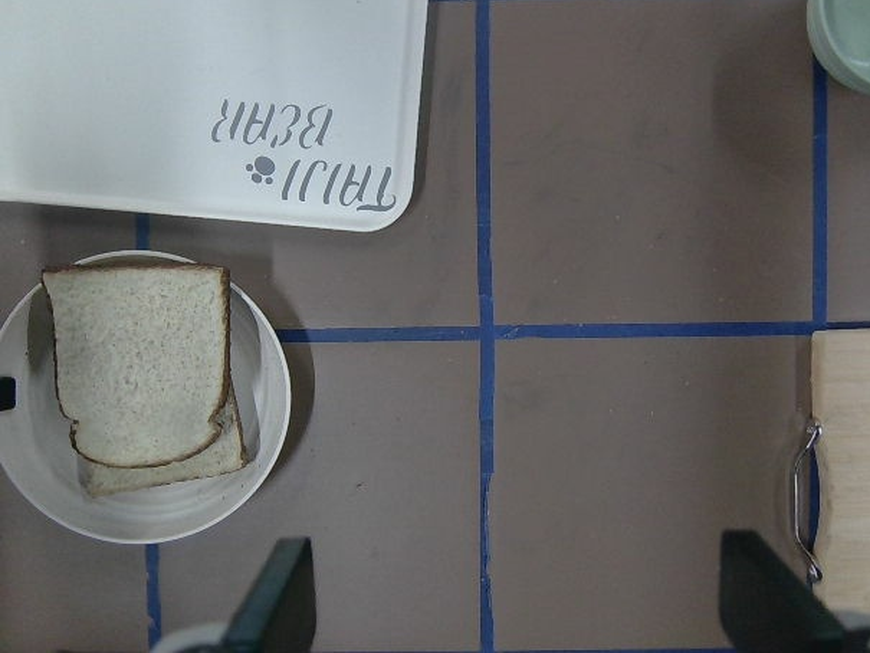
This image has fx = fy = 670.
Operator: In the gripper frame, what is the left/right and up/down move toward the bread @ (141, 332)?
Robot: Left: 22.0 centimetres; up: 1.2 centimetres.
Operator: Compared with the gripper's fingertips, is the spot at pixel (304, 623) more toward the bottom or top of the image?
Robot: Bottom.
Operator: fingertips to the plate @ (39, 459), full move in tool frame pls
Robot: Left: 31.0 centimetres; down: 8.2 centimetres; forward: 29.9 centimetres.
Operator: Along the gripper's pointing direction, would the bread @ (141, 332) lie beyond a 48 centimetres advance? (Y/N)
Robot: N.
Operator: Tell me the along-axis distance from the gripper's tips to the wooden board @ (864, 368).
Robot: 30.2 centimetres.
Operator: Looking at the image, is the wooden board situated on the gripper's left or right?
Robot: Right.
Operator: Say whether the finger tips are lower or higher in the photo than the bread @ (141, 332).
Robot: Lower.
